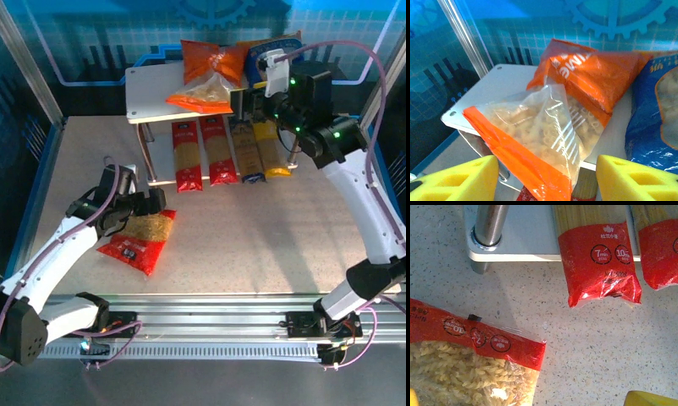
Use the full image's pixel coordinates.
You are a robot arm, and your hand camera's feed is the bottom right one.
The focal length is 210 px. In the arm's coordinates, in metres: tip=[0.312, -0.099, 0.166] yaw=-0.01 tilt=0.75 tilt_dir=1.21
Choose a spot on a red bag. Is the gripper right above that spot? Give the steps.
Red bag: at (458, 378)
Spot straight below the gripper: (484, 385)
Offset right in the image ≈ -0.024 m
Offset up in the image ≈ 0.006 m
Image right, in the arm's axes = (cos(yaw), sin(yaw)) = (cos(-0.01), sin(-0.01)) = (1.000, -0.010)
Image up, in the arm's axes = (-sin(yaw), cos(yaw)) = (0.010, 1.000)
Move = offset right * image right + offset up * image up = -0.024 * (1.000, -0.010) + 0.006 * (0.010, 1.000) = (-0.024, 0.006) m
Goal = tip + move = (0.312, -0.099) + (-0.024, 0.006) = (0.288, -0.093) m
Distance to move = sqrt((-0.024)^2 + 0.006^2) = 0.025 m
Lined up (within 0.02 m)? 0.025 >= 0.02, so no
